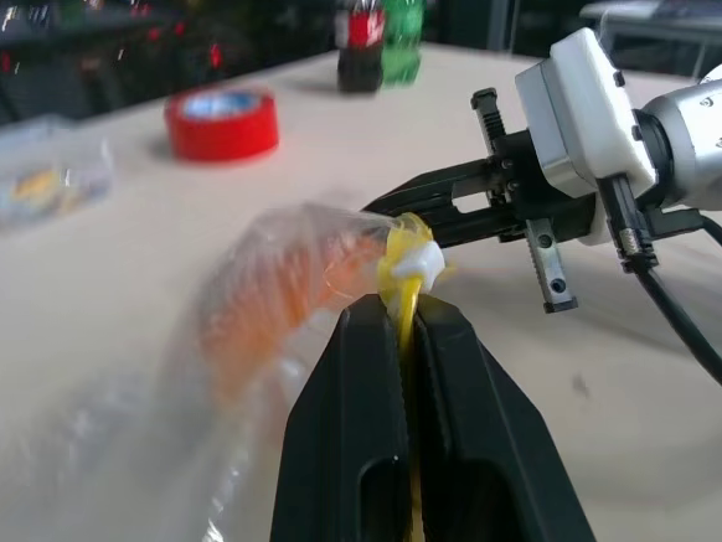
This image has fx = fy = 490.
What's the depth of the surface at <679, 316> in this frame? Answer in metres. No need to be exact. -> 0.16 metres.
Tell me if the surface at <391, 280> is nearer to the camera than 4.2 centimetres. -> No.
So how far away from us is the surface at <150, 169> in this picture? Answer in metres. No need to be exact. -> 0.45 metres.
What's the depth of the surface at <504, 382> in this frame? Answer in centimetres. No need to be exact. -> 7 centimetres.
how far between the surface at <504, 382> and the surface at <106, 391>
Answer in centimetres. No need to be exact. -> 21 centimetres.
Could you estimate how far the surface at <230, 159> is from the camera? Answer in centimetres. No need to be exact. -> 46 centimetres.
